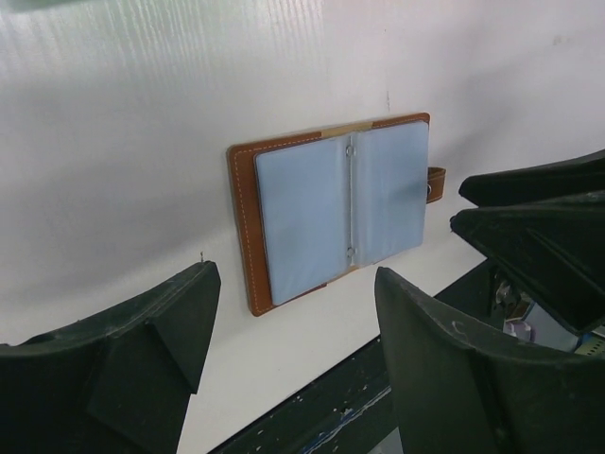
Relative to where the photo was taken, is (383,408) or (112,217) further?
(383,408)

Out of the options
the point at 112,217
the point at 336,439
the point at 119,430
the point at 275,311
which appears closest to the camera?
the point at 119,430

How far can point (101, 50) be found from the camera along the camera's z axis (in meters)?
0.144

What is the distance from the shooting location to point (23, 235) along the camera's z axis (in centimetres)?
14.6

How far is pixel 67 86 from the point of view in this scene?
14.1 cm

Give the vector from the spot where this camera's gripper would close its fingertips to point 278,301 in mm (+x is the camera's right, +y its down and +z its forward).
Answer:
(-13, 27, 77)

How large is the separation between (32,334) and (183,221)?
80 mm

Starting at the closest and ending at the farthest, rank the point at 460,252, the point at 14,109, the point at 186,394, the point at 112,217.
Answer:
the point at 186,394, the point at 14,109, the point at 112,217, the point at 460,252

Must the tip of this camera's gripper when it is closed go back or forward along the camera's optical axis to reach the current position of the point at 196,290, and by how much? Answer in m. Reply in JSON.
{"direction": "back", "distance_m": 0.030}

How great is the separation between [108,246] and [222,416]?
0.140 meters

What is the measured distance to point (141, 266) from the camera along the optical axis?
17.8 cm

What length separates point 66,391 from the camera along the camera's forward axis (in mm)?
57

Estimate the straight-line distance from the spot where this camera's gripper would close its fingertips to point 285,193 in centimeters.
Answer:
6.8

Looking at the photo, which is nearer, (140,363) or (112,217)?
(140,363)

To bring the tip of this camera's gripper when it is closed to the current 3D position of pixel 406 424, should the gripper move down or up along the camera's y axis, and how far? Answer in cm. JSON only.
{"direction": "down", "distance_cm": 3.6}

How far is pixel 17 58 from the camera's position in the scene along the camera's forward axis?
0.130 meters

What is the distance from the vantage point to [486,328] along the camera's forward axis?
84 mm

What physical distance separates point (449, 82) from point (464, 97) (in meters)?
0.025

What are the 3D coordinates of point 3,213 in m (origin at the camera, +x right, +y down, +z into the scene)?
(-0.117, -0.007, 0.141)

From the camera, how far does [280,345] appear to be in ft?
0.826

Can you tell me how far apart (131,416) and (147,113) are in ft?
0.414

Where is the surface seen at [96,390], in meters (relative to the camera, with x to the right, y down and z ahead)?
(-0.037, 0.028, 0.065)

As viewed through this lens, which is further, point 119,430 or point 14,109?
point 14,109

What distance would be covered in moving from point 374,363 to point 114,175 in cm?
26.4

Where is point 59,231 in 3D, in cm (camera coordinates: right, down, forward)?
(-10.4, 0.0, 15.3)

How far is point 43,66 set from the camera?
0.135m

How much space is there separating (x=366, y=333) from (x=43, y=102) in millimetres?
262
